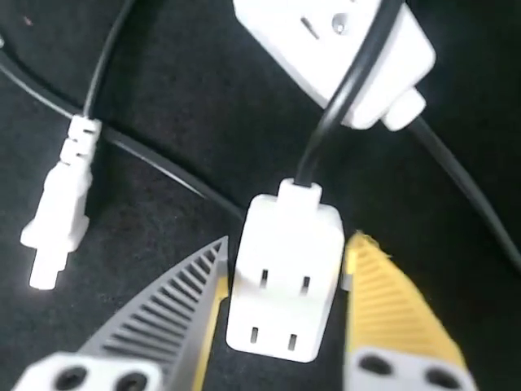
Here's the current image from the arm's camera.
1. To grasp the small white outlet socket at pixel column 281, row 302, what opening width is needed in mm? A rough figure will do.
29 mm
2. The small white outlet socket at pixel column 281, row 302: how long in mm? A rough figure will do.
52 mm
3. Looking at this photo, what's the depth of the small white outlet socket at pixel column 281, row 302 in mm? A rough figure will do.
105 mm
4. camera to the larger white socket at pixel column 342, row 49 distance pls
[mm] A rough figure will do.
93 mm
